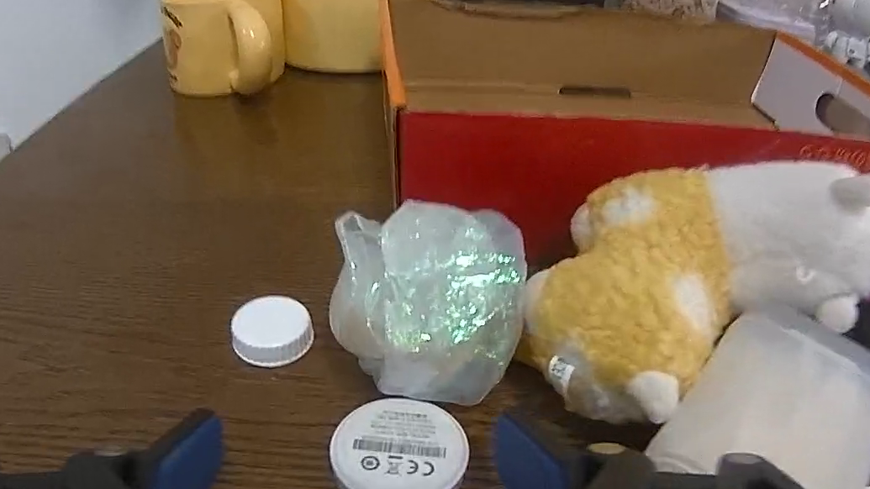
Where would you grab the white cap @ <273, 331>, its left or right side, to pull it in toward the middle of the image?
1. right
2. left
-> 1
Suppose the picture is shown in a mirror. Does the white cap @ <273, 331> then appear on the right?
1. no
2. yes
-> 2
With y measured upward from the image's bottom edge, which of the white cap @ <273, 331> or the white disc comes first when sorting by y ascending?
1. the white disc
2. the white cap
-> 1
